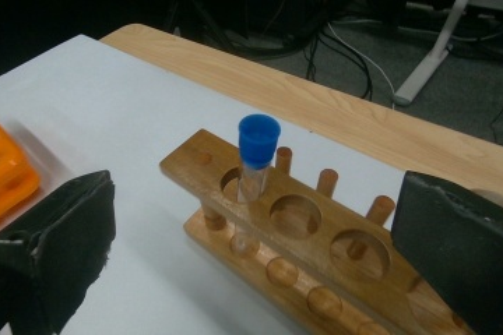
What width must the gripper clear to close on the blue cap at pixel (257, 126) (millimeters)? Probably around 14 mm.
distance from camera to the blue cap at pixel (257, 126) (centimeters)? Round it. 12 cm or so.
